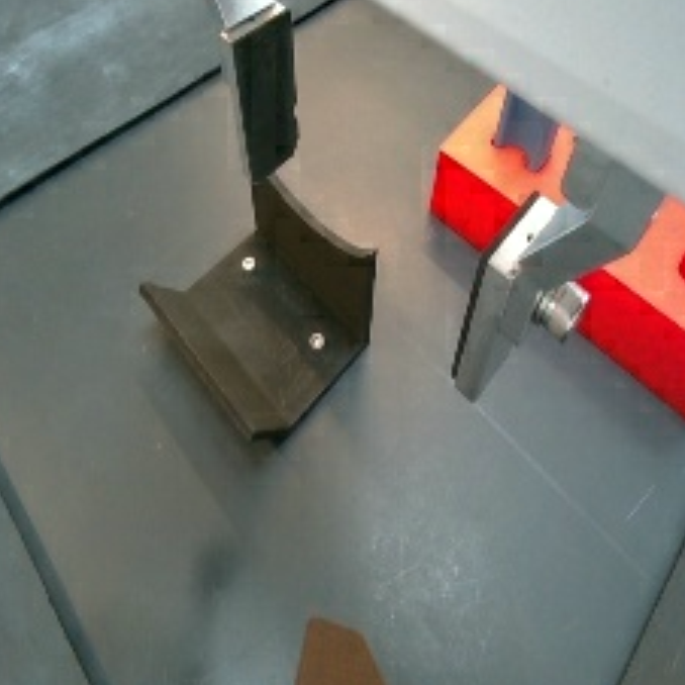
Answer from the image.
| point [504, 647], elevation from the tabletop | 0.0 inches |
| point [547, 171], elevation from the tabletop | 2.0 inches |
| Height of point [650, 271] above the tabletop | 1.9 inches |
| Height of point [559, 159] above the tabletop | 2.0 inches |
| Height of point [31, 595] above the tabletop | 0.7 inches |
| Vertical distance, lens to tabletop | 11.2 inches |
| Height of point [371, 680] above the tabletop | 4.0 inches |
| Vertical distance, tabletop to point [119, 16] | 2.0 inches |
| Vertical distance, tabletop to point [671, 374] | 0.8 inches |
